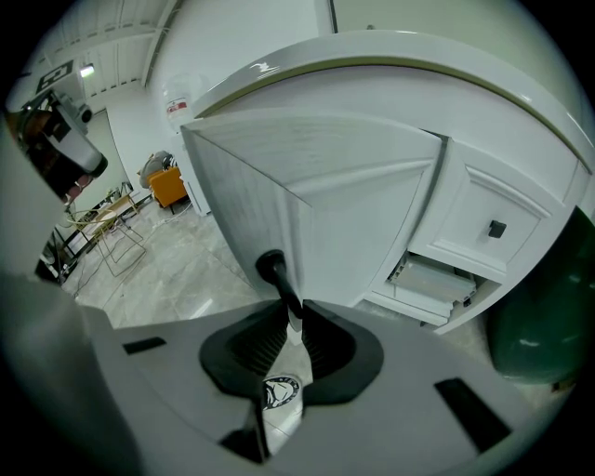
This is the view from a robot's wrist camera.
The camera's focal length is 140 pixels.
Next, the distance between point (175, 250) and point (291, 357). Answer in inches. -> 47.1 inches
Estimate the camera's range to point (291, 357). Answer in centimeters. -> 43.9 centimeters
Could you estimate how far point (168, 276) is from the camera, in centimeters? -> 76.6 centimeters
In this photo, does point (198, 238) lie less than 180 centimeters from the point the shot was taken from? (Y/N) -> Y
